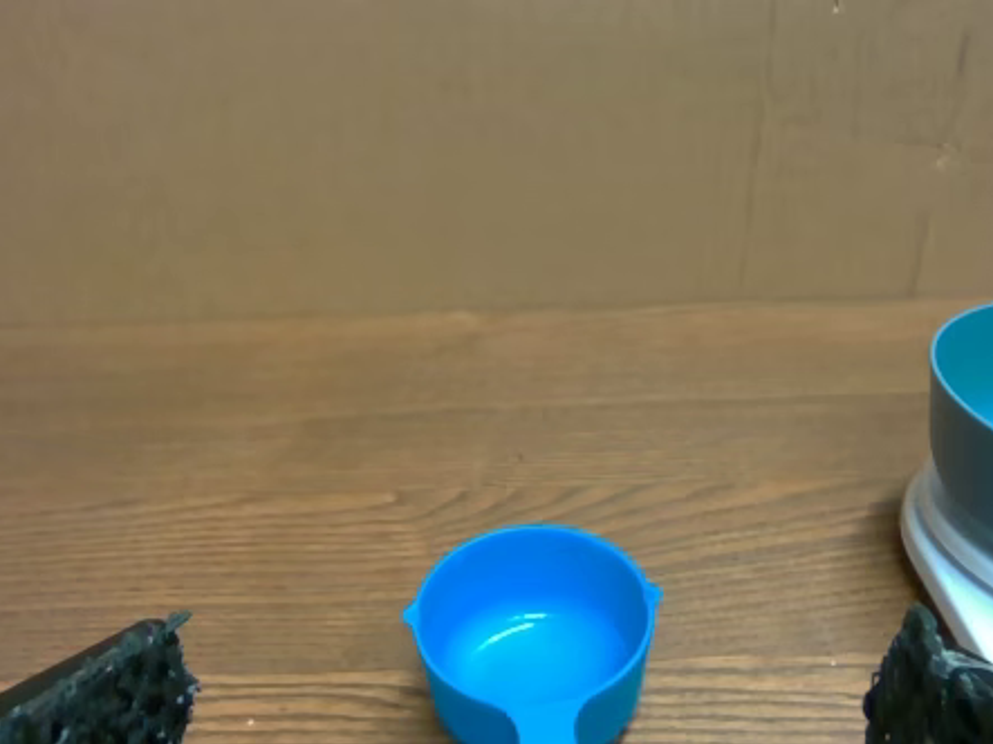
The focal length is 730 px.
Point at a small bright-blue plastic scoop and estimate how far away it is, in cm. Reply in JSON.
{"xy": [530, 615], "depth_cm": 30.7}
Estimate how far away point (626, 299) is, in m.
0.611
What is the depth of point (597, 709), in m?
0.233
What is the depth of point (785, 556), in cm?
34.7
